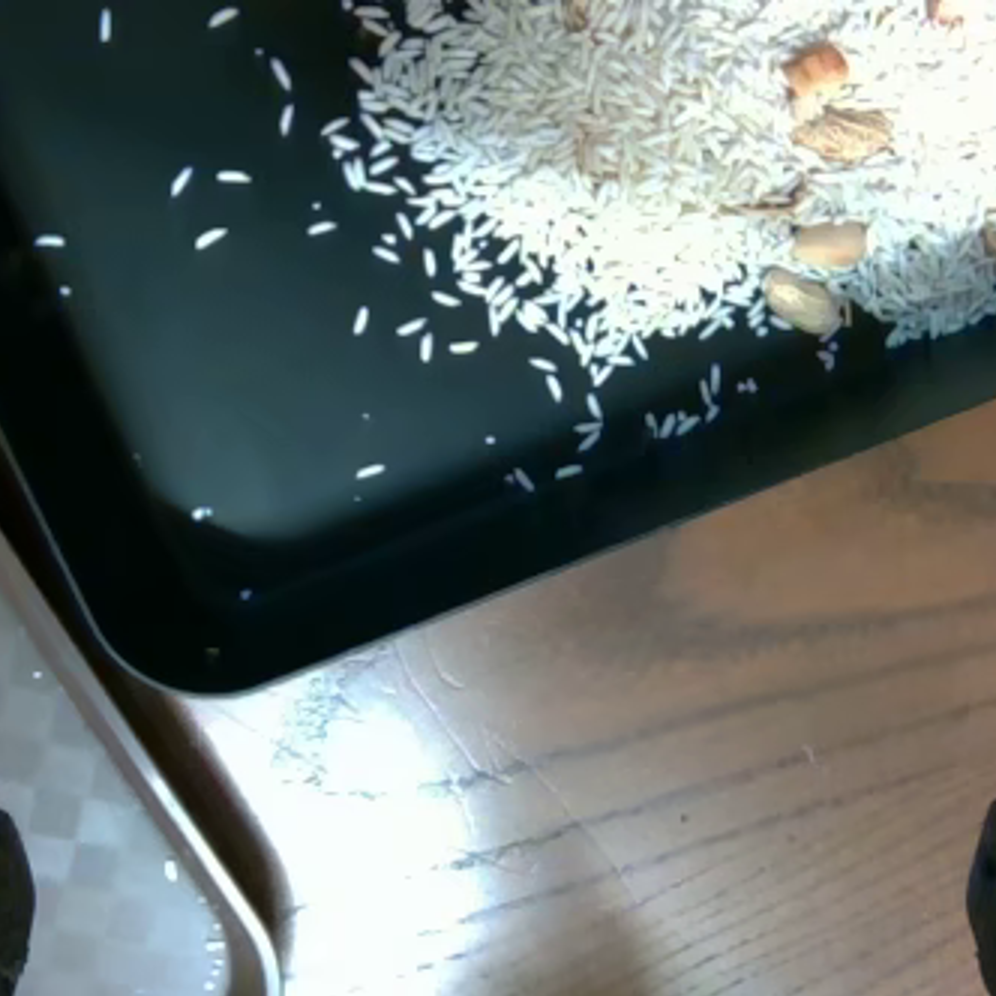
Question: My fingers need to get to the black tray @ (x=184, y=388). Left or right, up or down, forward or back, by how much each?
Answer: 69 millimeters left, 8 millimeters up and 147 millimeters forward, gripper frame.

